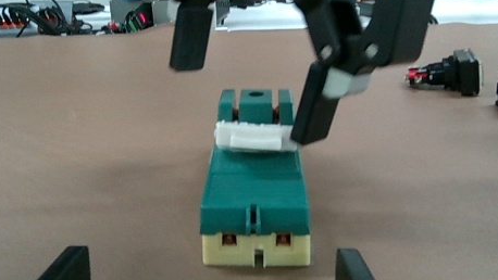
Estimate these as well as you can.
How far do the arm's fingertips sit from the white lever at column 255, row 136, in cm? Return JSON.
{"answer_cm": 6}
